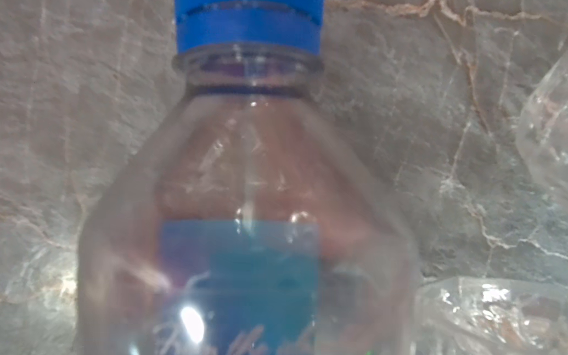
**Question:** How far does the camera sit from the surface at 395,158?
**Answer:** 12.4 cm

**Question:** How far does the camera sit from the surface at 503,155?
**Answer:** 13.2 cm

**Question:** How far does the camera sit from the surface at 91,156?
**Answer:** 10.4 cm

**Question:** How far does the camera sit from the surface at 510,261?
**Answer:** 13.5 cm

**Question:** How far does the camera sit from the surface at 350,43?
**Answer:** 11.9 cm

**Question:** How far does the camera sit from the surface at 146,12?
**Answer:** 10.6 cm

